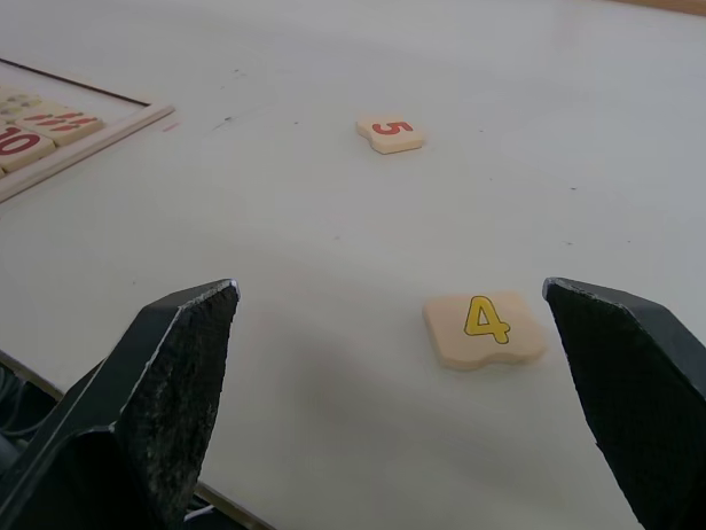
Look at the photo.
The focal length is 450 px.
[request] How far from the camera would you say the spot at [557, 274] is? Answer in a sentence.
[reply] The spot at [557, 274] appears at a camera distance of 0.176 metres.
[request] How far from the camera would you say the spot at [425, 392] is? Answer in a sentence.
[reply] The spot at [425, 392] appears at a camera distance of 0.134 metres.
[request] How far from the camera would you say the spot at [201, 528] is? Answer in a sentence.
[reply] The spot at [201, 528] appears at a camera distance of 0.112 metres.
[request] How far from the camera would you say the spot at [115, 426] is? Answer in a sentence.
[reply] The spot at [115, 426] appears at a camera distance of 0.054 metres.
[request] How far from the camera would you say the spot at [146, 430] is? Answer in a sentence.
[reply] The spot at [146, 430] appears at a camera distance of 0.060 metres.
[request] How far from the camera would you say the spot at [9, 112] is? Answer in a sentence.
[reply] The spot at [9, 112] appears at a camera distance of 0.239 metres.
